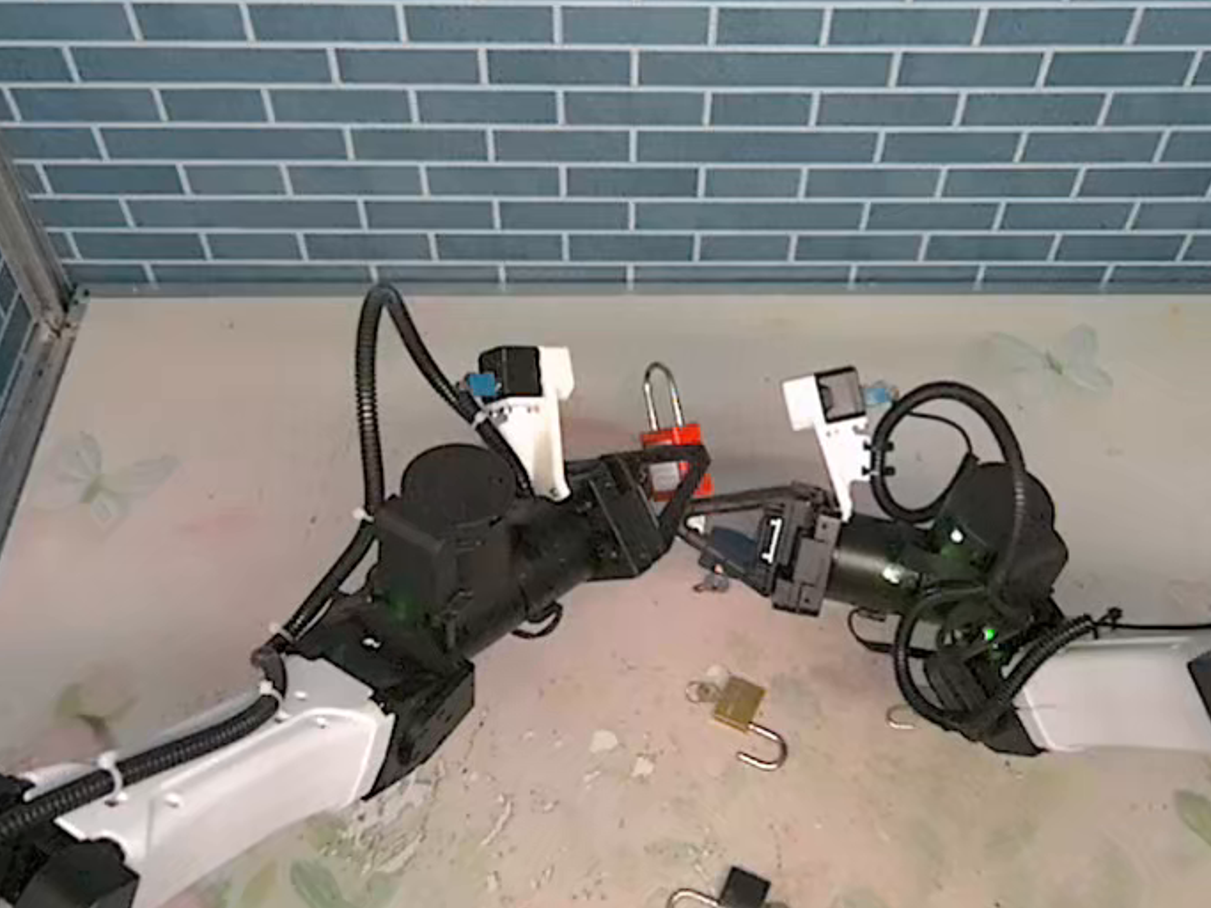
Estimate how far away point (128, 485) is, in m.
1.09
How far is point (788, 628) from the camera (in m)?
1.00
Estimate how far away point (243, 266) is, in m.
1.26
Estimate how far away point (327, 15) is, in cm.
104.1
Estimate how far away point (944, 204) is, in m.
1.20
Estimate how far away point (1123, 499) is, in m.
1.10
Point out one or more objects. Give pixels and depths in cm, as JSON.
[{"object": "large brass padlock", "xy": [738, 697], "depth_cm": 96.8}, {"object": "black padlock", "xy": [749, 898], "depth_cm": 86.4}]
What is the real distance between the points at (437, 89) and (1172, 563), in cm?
71.8
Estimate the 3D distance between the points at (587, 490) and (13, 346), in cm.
76.3
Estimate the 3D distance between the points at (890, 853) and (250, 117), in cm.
78.6
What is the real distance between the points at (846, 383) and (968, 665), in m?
0.18
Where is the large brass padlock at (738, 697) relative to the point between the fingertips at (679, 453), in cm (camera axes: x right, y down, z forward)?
5.0, 18.6, 14.8
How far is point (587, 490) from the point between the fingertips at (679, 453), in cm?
11.0
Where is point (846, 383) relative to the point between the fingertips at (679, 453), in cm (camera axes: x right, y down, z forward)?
10.0, -4.3, -2.8
